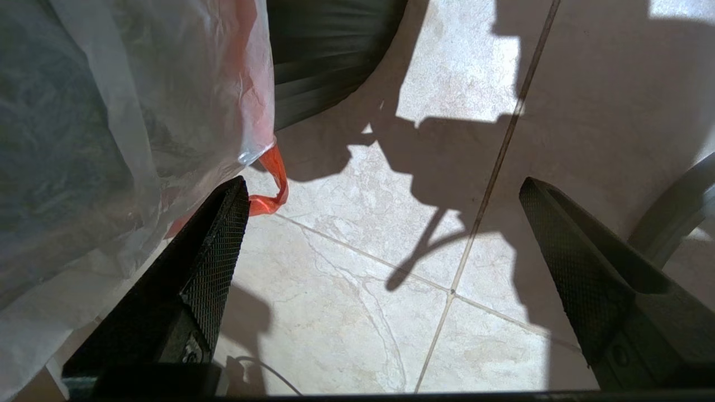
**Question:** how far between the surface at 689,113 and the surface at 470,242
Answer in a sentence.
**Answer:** In the real scene, the surface at 689,113 and the surface at 470,242 are separated by 13.0 centimeters, point to point.

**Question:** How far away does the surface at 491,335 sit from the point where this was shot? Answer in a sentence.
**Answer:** The camera's distance to the surface at 491,335 comes out to 25.9 centimeters.

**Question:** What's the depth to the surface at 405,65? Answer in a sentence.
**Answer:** In camera coordinates, the surface at 405,65 has a depth of 22.0 centimeters.

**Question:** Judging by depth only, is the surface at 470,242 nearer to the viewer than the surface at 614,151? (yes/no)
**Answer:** No.

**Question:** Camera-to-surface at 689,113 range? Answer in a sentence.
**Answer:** The estimated depth of the surface at 689,113 from the camera is 16.2 centimeters.

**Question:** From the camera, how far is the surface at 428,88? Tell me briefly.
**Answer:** The surface at 428,88 is at a depth of 21.9 centimeters.

